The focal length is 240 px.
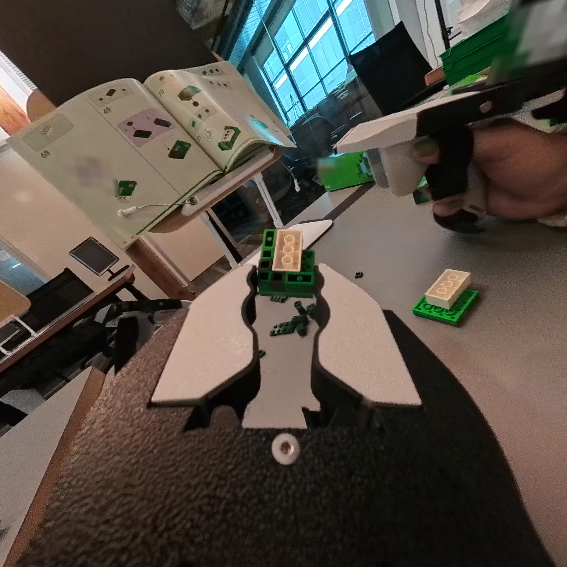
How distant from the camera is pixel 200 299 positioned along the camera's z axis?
9.8 cm

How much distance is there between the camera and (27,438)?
0.35 m

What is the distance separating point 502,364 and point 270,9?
6.08 m

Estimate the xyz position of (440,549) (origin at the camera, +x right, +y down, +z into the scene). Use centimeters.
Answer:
(2.5, 4.2, 3.8)

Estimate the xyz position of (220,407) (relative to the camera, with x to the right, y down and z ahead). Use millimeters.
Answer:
(-16, 31, 60)

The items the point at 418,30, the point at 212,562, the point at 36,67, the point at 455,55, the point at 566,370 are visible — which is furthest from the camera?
the point at 418,30

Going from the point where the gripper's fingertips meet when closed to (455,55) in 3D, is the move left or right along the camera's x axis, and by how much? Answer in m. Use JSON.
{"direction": "right", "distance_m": 0.392}

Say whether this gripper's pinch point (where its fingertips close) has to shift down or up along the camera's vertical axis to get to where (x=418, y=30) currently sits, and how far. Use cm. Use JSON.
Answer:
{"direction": "up", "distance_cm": 331.8}

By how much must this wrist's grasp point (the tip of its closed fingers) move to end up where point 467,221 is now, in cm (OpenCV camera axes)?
(17.1, -4.9, 7.7)

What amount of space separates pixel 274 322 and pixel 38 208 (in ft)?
12.56

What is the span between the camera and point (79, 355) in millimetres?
1804

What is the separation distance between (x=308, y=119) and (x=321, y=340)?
4.46m

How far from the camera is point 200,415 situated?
6.3 cm

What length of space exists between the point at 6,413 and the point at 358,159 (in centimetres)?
240.0

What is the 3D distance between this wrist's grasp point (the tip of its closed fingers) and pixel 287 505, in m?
0.11

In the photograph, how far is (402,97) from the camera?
4.033 feet

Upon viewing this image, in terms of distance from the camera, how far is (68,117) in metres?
0.30

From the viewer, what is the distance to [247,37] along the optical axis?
4345 millimetres

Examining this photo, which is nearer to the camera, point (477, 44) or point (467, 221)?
point (467, 221)

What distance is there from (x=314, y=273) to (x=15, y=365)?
6.578ft

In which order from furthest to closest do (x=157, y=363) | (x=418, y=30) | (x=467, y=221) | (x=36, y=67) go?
(x=418, y=30) → (x=36, y=67) → (x=467, y=221) → (x=157, y=363)

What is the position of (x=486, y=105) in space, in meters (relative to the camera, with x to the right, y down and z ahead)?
(0.125, -0.109, 0.146)

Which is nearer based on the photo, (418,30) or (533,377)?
(533,377)

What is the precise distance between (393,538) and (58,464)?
1.263 ft

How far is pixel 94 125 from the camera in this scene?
12.13 inches

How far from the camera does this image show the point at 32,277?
9.408 ft

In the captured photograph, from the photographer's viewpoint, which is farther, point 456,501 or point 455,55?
point 455,55
